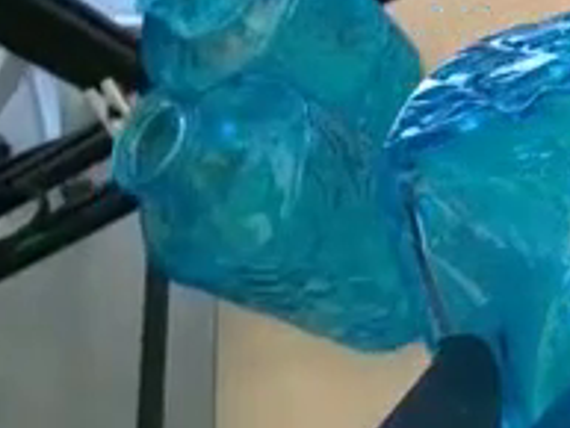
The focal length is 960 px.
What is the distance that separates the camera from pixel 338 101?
30.6cm

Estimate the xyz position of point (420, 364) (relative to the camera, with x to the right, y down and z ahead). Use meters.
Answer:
(0.044, 0.048, 0.303)

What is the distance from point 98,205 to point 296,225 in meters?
0.45

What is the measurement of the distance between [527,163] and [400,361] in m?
0.22

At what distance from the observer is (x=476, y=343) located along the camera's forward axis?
99 mm

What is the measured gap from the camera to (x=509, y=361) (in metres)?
0.10

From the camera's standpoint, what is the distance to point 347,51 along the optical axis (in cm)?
30.4

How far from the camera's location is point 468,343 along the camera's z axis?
0.10 m

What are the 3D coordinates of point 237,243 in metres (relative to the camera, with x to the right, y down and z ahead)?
(-0.011, 0.008, 0.260)

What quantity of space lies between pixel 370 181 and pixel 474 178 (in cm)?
17.7

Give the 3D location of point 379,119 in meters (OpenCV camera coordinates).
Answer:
(0.033, -0.032, 0.320)

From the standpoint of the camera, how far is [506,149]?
0.332 ft

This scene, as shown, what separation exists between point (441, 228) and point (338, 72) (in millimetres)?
203

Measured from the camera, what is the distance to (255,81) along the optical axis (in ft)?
0.92

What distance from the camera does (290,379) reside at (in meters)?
0.34

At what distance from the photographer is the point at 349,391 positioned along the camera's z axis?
0.32 meters
